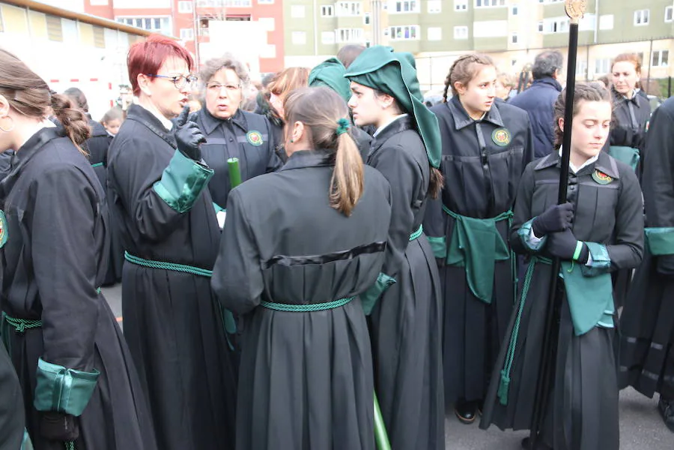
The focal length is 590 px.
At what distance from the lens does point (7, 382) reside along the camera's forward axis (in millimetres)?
1631

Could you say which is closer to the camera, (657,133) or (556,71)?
(657,133)

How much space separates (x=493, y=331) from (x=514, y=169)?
112cm

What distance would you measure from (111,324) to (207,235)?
0.71 meters

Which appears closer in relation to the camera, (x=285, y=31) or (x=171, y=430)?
(x=171, y=430)

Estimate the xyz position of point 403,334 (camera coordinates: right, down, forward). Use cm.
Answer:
(34, 56, 304)

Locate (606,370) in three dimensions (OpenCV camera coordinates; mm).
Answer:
(1398, 750, 3045)

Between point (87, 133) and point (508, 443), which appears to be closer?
point (87, 133)

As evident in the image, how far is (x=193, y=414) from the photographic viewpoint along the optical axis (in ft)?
9.96

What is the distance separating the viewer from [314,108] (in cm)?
235

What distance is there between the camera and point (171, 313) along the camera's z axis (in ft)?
9.71

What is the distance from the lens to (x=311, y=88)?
245 centimetres

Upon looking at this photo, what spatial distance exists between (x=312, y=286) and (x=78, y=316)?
866mm

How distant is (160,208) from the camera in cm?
263

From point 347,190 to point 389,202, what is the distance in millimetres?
443

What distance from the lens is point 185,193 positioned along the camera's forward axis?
2627mm

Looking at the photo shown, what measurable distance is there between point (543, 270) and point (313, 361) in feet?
4.85

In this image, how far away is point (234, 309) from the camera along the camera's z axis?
7.68 ft

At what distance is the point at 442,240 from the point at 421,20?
4696 centimetres

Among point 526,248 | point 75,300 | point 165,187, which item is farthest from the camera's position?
point 526,248

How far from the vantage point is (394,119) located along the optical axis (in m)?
3.11

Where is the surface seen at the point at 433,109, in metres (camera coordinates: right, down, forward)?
(0.68, -0.81, 4.14)

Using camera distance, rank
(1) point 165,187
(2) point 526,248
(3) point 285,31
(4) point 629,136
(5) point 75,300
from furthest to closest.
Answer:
(3) point 285,31, (4) point 629,136, (2) point 526,248, (1) point 165,187, (5) point 75,300
